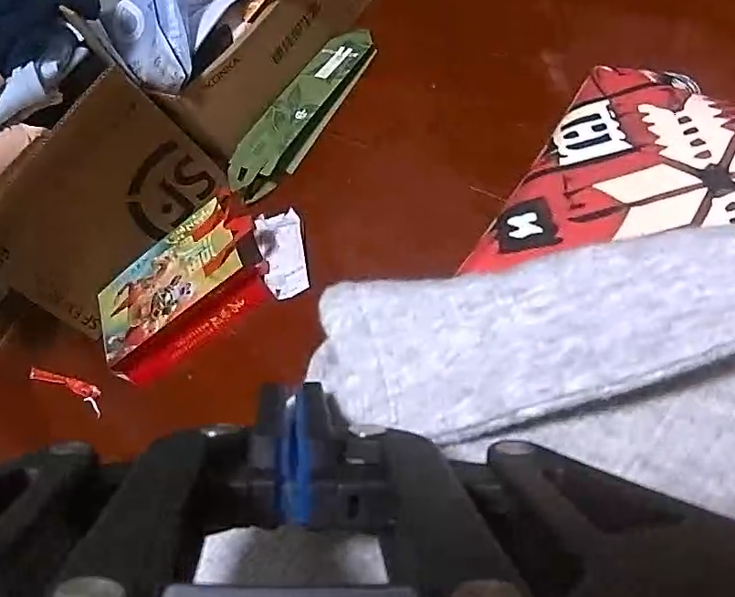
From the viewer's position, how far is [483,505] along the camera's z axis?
8.6cm

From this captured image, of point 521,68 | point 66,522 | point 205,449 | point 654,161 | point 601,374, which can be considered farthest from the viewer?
point 521,68

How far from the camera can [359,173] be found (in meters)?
1.108

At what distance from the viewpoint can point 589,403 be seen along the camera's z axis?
0.115 meters

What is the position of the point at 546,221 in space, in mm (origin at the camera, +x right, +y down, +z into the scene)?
(72, -30, 262)

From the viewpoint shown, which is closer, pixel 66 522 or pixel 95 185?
pixel 66 522

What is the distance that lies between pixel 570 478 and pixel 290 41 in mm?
1231

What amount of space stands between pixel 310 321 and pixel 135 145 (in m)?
0.433

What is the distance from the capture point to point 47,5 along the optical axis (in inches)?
38.41

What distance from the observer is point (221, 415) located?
1.002 metres

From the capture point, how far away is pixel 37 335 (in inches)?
54.21

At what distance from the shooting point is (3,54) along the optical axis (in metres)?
0.937

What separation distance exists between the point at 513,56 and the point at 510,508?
110.5 cm

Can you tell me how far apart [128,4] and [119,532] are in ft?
4.292

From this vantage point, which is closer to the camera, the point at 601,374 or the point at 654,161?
the point at 601,374

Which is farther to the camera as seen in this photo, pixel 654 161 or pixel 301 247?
pixel 301 247

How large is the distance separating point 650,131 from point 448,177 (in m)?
0.767

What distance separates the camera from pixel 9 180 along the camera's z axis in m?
0.933

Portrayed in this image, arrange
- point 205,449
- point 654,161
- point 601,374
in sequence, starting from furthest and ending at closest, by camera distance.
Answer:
point 654,161, point 601,374, point 205,449

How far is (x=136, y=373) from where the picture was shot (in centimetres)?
112.0

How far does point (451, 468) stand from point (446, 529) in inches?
0.80

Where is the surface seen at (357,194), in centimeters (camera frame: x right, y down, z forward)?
(-1.6, -16.7, 108.3)

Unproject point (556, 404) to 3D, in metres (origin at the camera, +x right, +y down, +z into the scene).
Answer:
(0.035, 0.020, 0.121)
